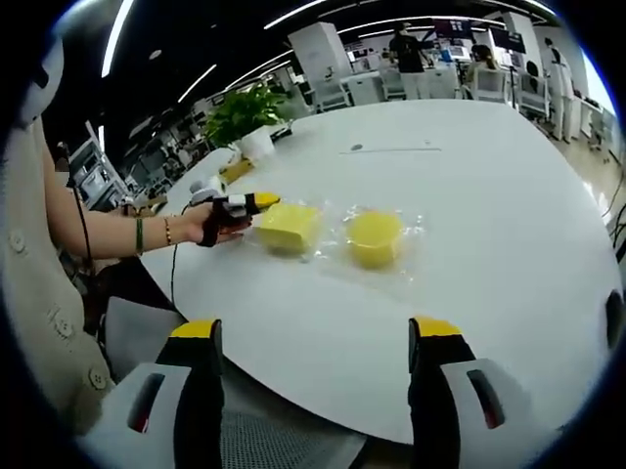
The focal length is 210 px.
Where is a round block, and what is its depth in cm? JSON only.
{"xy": [375, 235], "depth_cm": 26.9}
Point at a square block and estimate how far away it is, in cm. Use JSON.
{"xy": [287, 227], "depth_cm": 34.4}
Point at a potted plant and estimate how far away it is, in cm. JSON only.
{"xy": [246, 119], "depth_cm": 68.3}
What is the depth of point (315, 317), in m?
0.259
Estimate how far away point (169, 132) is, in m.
4.230
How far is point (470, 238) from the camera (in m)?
0.240
